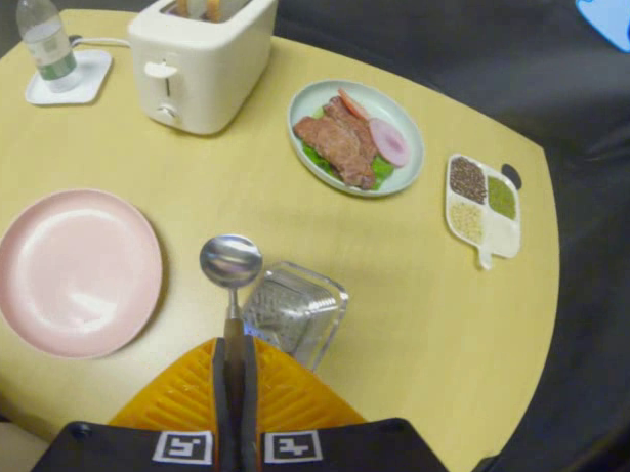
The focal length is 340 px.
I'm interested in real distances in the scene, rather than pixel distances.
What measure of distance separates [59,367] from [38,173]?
0.299 metres

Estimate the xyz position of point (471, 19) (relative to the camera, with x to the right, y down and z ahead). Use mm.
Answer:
(335, -443, 456)

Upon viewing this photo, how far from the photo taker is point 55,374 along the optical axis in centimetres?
26.5

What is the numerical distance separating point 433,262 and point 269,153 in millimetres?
281

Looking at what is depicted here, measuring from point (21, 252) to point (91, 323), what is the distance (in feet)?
0.448

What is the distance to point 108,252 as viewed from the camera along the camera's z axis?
327mm

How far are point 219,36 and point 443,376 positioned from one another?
0.528 meters

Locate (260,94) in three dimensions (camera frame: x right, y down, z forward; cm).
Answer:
(-7.6, -25.3, 47.7)

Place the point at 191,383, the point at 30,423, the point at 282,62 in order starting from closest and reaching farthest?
the point at 191,383 < the point at 30,423 < the point at 282,62

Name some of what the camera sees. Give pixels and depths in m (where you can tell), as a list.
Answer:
- emptied plate (78,272): 0.310 m
- spoon (233,262)
- wire cutlery holder (296,311)

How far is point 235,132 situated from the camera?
1.440 feet

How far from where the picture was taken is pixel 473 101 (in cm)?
63.8

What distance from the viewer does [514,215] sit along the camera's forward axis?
492 mm

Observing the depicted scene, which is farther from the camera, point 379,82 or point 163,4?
point 379,82

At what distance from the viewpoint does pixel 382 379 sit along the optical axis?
366 mm

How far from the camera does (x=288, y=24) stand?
57.0cm

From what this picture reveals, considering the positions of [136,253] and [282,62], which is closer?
[136,253]

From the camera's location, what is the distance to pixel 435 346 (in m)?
0.397
